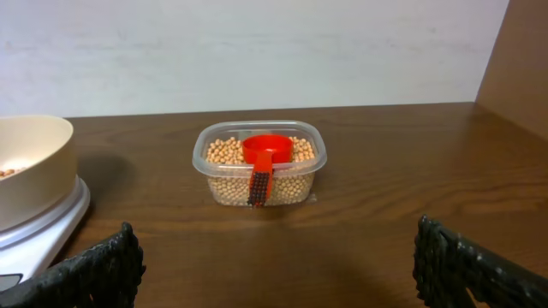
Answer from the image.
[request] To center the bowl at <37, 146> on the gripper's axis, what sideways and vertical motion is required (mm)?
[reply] The gripper should go 298 millimetres left and 67 millimetres down.
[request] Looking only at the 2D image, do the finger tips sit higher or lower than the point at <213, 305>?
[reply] The finger tips are higher in the 2D image.
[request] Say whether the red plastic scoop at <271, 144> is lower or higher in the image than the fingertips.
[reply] The red plastic scoop at <271, 144> is higher in the image.
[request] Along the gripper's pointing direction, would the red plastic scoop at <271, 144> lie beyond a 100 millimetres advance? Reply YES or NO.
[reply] YES
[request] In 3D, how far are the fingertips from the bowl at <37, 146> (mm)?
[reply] 392 millimetres from the fingertips.
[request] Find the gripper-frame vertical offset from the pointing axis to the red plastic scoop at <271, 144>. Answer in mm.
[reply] The gripper should go 72 millimetres down.
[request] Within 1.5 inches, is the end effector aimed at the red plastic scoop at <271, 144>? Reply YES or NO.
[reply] NO
